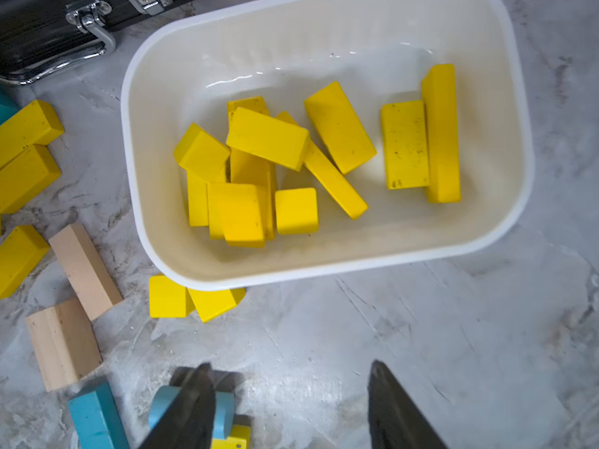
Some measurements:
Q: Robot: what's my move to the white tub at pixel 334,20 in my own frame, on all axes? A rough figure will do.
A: 3 centimetres to the right, then 10 centimetres up, then 18 centimetres forward.
